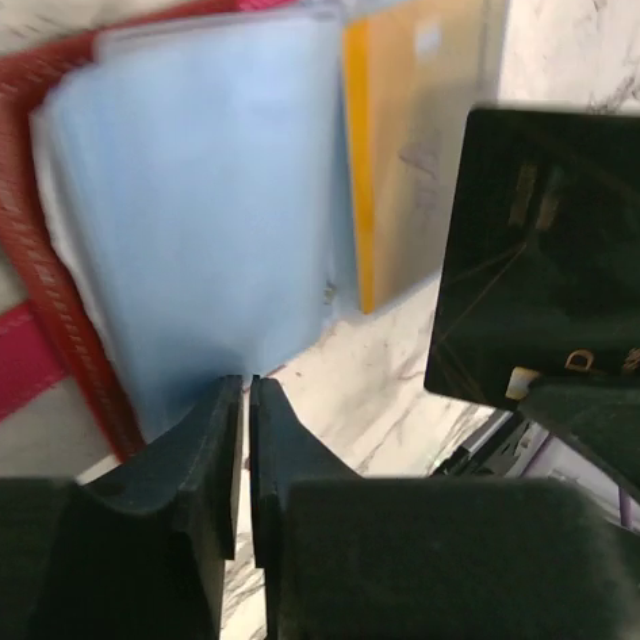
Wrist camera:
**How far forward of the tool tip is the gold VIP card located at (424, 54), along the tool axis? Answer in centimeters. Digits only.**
5.1

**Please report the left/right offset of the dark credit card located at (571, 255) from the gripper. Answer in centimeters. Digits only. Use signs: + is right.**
8.0

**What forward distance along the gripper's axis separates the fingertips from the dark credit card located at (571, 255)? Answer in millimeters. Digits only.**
13

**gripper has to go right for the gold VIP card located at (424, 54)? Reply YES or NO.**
YES.

